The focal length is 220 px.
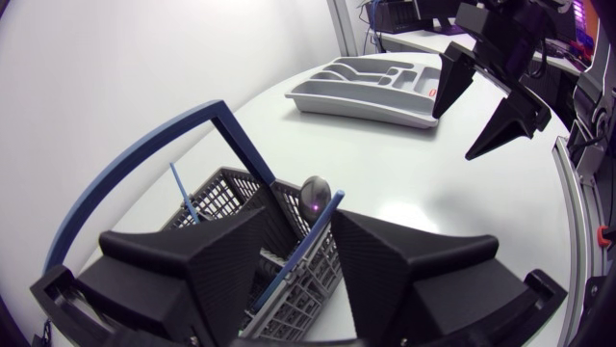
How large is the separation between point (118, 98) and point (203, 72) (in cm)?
28.3

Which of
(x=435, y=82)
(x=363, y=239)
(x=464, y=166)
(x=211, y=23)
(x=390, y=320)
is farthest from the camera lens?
(x=211, y=23)

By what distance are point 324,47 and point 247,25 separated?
524 millimetres

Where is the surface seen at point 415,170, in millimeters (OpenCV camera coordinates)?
(177, 19, 298)

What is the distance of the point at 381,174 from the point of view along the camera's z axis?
31.5cm

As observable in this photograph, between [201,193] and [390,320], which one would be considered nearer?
[390,320]

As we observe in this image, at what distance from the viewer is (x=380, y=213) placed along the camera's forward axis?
10.45 inches

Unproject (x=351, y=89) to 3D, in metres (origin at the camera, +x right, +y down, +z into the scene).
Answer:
(0.124, -0.161, 0.486)

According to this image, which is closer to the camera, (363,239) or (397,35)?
(363,239)

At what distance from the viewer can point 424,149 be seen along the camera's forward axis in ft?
1.06

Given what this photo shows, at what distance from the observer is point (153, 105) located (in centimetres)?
50.1

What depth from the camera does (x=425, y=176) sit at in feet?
0.93

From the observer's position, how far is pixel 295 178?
366mm

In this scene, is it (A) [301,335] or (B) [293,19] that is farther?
(B) [293,19]

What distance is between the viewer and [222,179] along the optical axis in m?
0.24

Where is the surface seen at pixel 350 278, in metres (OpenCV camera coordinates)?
(0.022, 0.050, 0.079)

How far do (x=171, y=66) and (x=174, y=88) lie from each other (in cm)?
6.5

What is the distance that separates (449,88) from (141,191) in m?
0.72

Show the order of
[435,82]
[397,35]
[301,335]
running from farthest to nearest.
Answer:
[397,35] → [435,82] → [301,335]

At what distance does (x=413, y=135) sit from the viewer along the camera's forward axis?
35.9 centimetres

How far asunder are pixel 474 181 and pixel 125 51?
31.38 inches

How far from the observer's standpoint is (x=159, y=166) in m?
0.54

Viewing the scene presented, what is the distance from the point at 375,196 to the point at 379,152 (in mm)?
94
